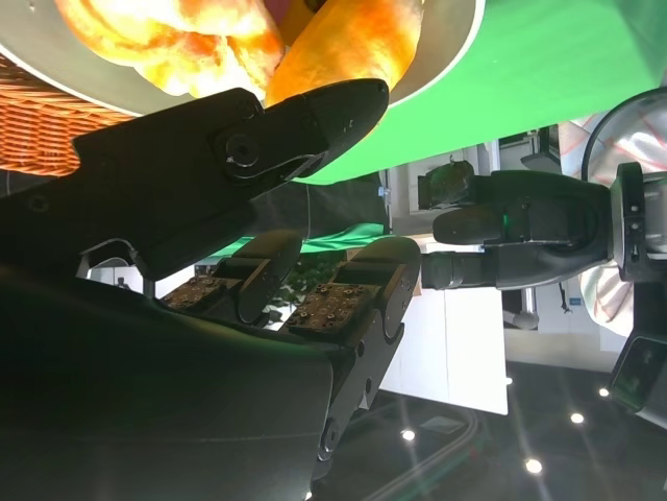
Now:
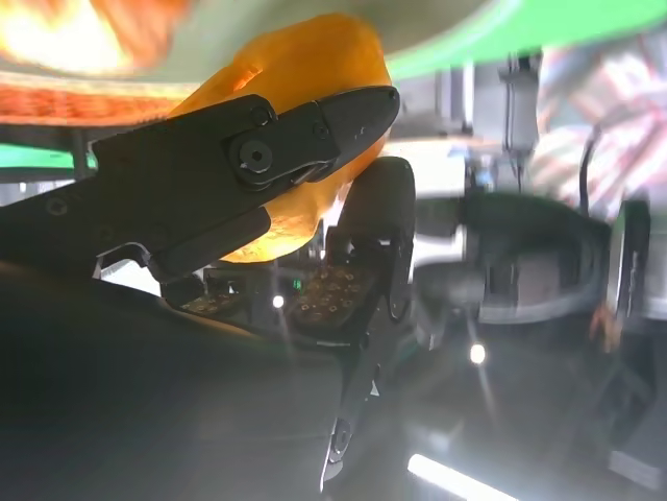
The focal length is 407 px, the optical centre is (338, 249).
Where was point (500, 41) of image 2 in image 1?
[520, 118]
